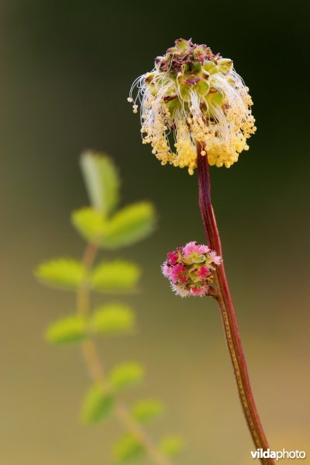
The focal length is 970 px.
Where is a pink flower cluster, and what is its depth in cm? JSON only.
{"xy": [191, 269], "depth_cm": 12.4}
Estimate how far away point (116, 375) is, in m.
0.12
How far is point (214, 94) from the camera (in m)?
0.14
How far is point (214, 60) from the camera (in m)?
0.14
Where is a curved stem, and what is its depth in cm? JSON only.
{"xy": [229, 311], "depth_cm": 12.2}
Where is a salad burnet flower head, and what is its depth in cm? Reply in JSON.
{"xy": [193, 107], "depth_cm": 13.2}
